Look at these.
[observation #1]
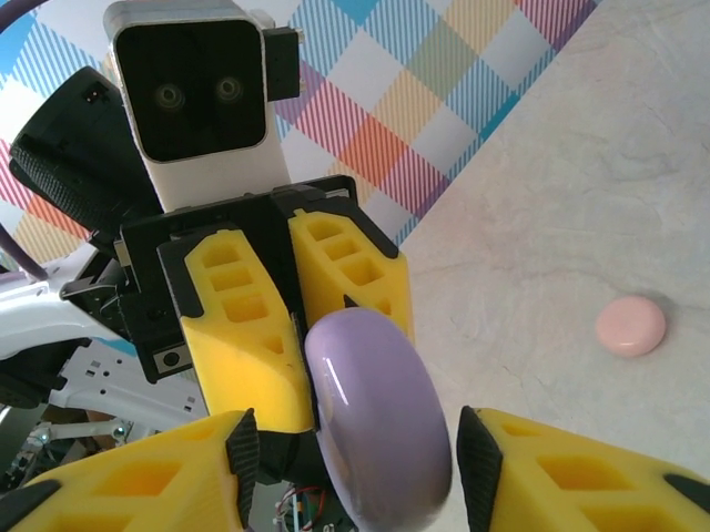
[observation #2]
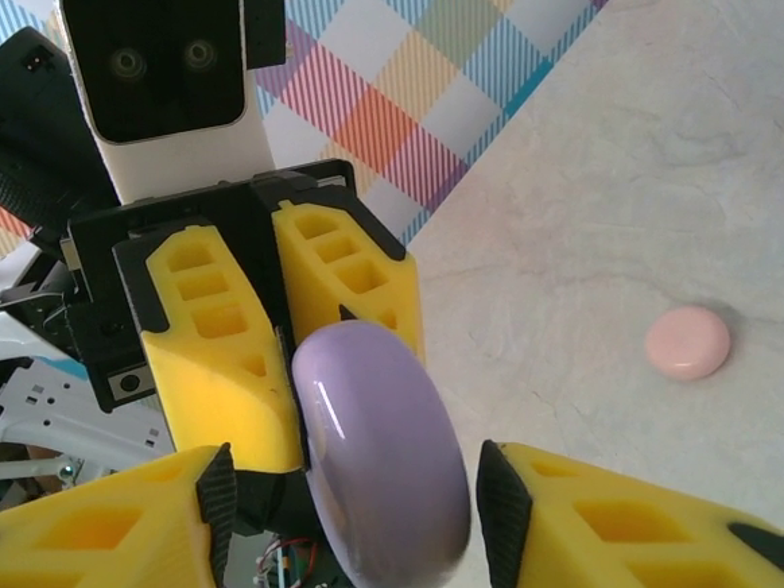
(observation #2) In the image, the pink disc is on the right.
